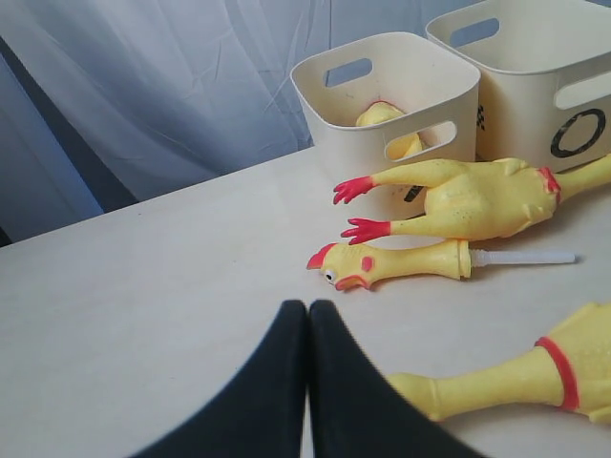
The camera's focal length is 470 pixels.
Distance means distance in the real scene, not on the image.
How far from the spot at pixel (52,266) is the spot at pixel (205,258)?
Straight line: 24.1 cm.
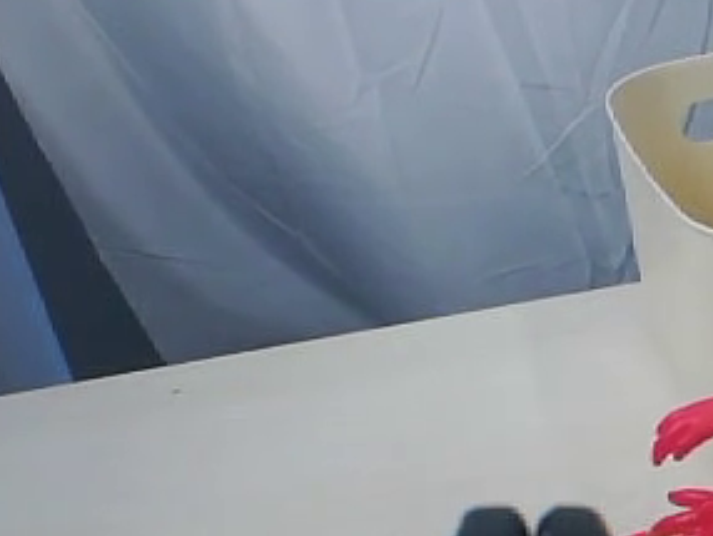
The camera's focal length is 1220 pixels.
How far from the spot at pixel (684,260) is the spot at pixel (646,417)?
Straight line: 13.1 cm.
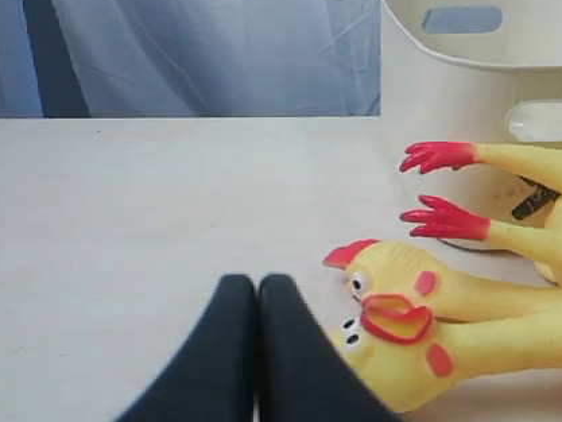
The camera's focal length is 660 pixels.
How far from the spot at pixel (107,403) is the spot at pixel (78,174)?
Straight line: 27.6 cm.
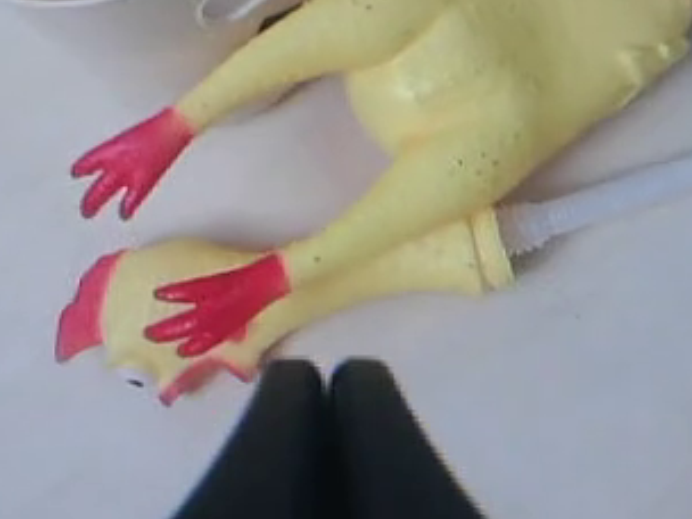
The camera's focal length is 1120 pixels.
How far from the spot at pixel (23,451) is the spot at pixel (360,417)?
Straight line: 35.4 cm.
